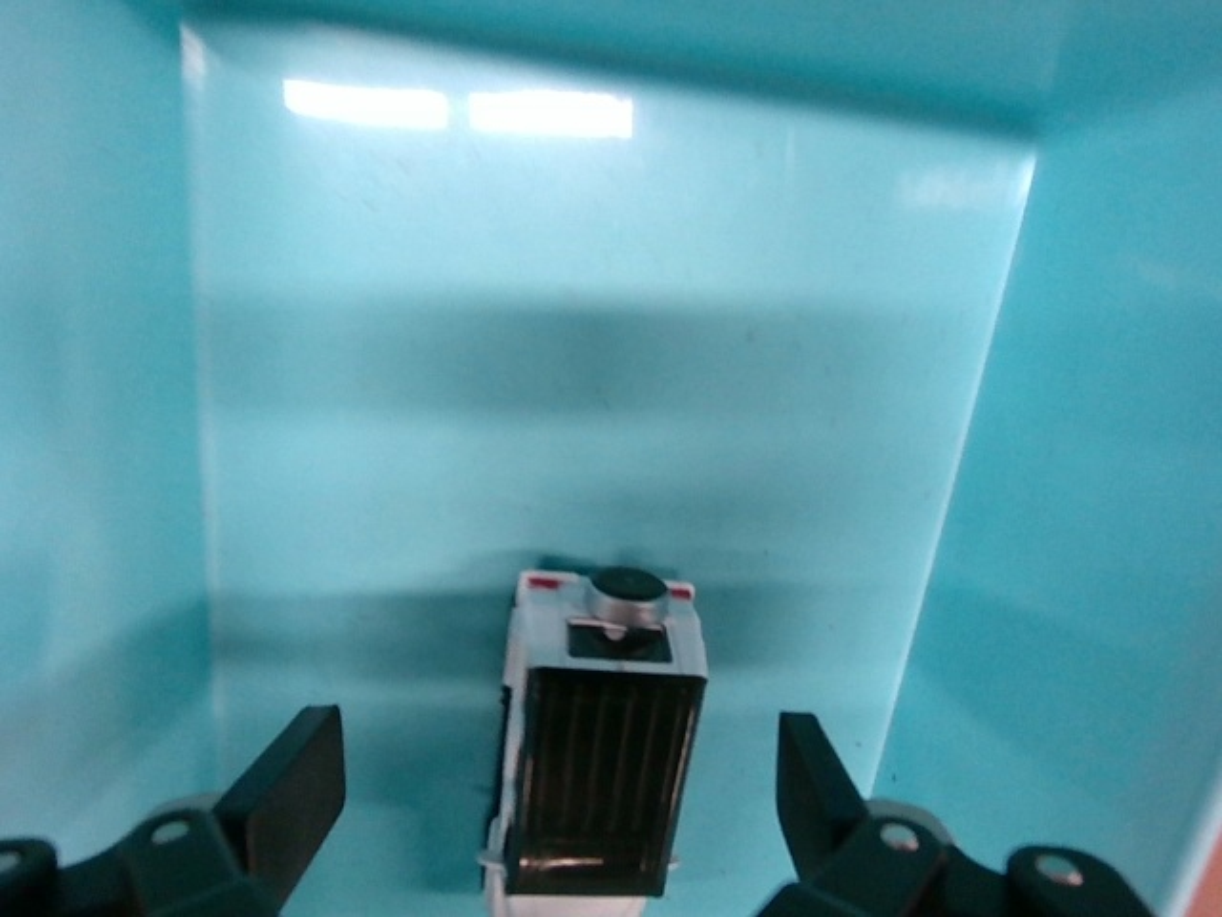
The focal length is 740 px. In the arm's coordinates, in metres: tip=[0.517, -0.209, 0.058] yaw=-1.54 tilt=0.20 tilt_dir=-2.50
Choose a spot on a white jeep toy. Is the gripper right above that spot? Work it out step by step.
White jeep toy: pixel (602, 742)
Spot straight below the gripper: (563, 694)
Error right in the image ≈ 0.009 m
Error up in the image ≈ -0.014 m
Image right, in the arm's axes = (cos(yaw), sin(yaw)) = (cos(-1.54), sin(-1.54)) = (0.031, -1.000)
Image up, in the arm's axes = (-sin(yaw), cos(yaw)) = (1.000, 0.031)
Move = error right × image right + error up × image up = 0.009 × (0.031, -1.000) + (-0.014) × (1.000, 0.031) = (-0.014, -0.009) m
New position = tip + move = (0.517, -0.209) + (-0.014, -0.009) = (0.503, -0.218) m
Distance to move = √((-0.014)² + (-0.009)²) = 0.017 m
Lined up (within 0.02 m)? 0.017 < 0.02, so yes
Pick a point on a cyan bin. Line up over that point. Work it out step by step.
Cyan bin: pixel (115, 383)
Spot straight below the gripper: (563, 694)
Error right in the image ≈ -0.094 m
Error up in the image ≈ 0.076 m
Image right, in the arm's axes = (cos(yaw), sin(yaw)) = (cos(-1.54), sin(-1.54)) = (0.031, -1.000)
Image up, in the arm's axes = (-sin(yaw), cos(yaw)) = (1.000, 0.031)
Move = error right × image right + error up × image up = -0.094 × (0.031, -1.000) + 0.076 × (1.000, 0.031) = (0.073, 0.096) m
New position = tip + move = (0.517, -0.209) + (0.073, 0.096) = (0.590, -0.113) m
Distance to move = √(0.073² + 0.096²) = 0.121 m
Lined up already (within 0.02 m)? 0.121 ≥ 0.02, so no
